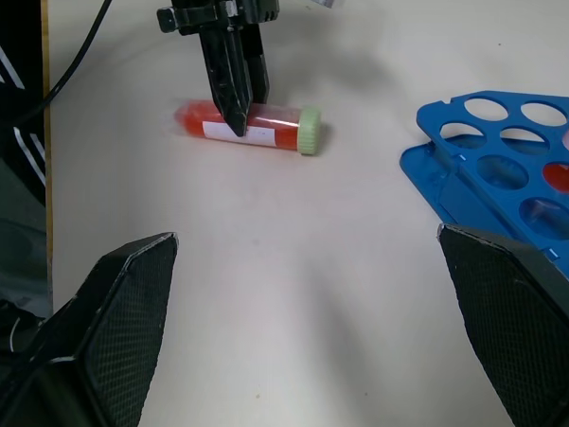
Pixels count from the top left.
Input: Where along the depth axis is the spot at pixel (x=160, y=291), counting from the camera?
Output: 8.5 centimeters
Input: What is the Euclidean distance between the spot at pixel (x=160, y=291) and the spot at pixel (x=368, y=179)?
Output: 21.0 centimeters
Input: What's the distance to the spot at pixel (x=368, y=179) from the camera position?
Output: 27.0 centimeters
Input: i need the depth for the spot at pixel (x=210, y=262)
Output: 22.9 centimeters
Input: In this image, which is closer: the spot at pixel (x=418, y=166) or the spot at pixel (x=115, y=388)?
Output: the spot at pixel (x=115, y=388)
Input: Would you say the spot at pixel (x=255, y=311) lies more than 52 centimeters from where the camera is? Reply YES or NO.
Output: NO
